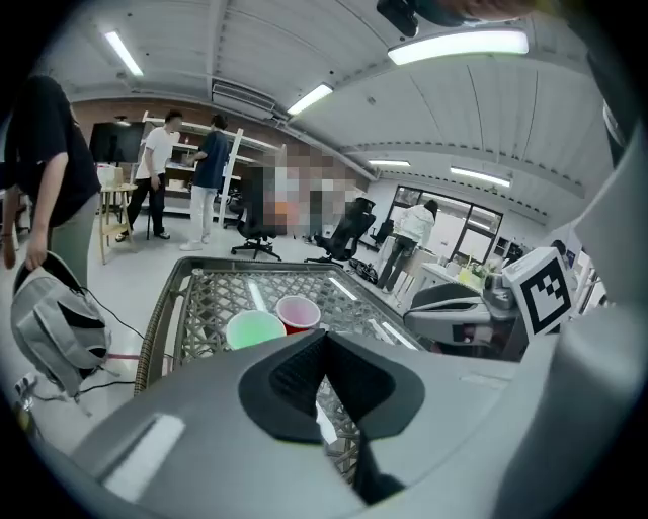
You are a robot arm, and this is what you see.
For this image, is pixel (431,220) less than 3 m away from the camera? Yes.
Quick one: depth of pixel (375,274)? 255.2 cm.
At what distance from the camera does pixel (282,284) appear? 46.5 cm.
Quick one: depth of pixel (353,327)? 36.9 cm.
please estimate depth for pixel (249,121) 272.2 cm.
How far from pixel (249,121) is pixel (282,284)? 430.7 cm.
